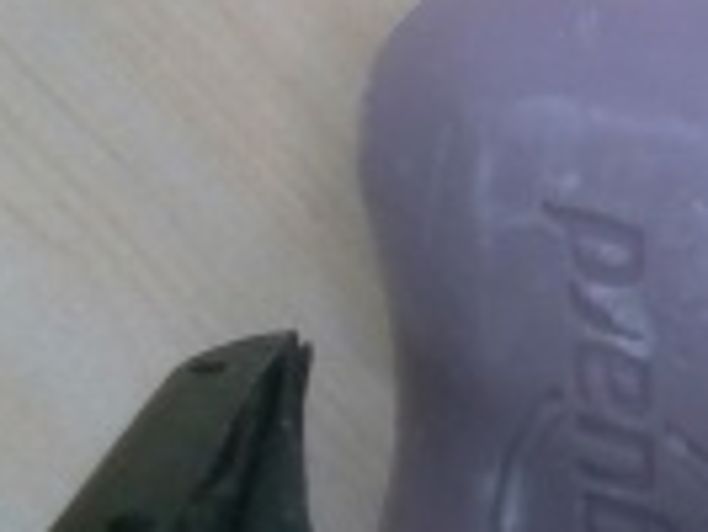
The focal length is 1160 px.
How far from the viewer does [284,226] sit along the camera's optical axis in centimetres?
13.4

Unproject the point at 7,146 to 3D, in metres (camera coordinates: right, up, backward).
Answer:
(-0.038, 0.013, -0.136)

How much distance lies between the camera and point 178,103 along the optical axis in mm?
133

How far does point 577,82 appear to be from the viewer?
7.8 cm

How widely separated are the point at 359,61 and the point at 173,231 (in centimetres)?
2.9

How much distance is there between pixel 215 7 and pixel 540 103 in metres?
0.06

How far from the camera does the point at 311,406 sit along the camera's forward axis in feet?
0.45

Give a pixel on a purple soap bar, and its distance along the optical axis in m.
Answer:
(620, 470), 0.078 m

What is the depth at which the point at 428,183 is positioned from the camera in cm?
8.1

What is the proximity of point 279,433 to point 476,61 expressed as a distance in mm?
34

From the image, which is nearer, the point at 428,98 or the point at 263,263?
the point at 428,98

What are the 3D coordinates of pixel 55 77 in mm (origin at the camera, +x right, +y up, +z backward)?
(-32, 21, -134)

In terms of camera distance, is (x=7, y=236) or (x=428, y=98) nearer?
(x=428, y=98)

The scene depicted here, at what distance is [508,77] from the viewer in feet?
0.26

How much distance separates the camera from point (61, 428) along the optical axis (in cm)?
14.1

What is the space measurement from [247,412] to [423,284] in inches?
0.67

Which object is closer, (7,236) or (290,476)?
(290,476)

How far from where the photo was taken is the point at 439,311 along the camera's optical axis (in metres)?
0.08
